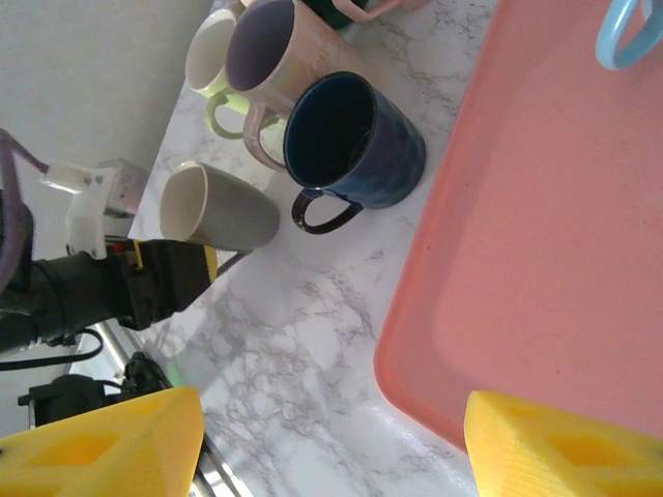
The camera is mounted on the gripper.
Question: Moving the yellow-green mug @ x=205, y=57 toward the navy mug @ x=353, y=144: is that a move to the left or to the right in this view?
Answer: right

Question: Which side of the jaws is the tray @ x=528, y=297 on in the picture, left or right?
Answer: right

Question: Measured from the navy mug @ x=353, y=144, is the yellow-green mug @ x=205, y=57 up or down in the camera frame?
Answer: up

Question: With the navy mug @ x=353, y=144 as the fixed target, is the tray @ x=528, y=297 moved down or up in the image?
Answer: up

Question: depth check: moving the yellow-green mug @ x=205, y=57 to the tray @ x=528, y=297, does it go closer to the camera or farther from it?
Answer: closer

